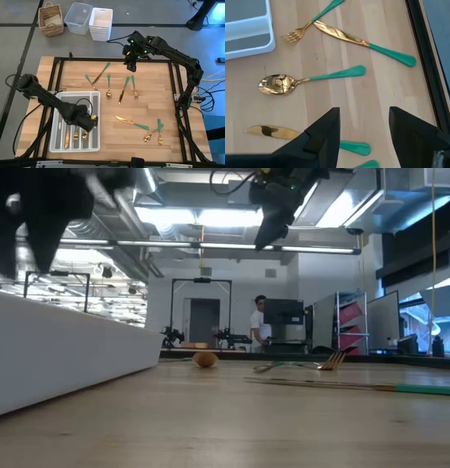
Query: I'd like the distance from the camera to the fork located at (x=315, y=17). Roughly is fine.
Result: About 40cm
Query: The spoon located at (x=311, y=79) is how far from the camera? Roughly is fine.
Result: About 37cm
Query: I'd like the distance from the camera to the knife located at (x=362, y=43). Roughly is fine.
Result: About 38cm
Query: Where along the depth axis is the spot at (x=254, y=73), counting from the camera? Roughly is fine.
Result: About 38cm
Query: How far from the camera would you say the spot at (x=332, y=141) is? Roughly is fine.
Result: About 8cm
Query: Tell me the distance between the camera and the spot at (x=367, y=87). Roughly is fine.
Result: About 36cm
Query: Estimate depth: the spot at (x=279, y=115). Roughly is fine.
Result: About 36cm
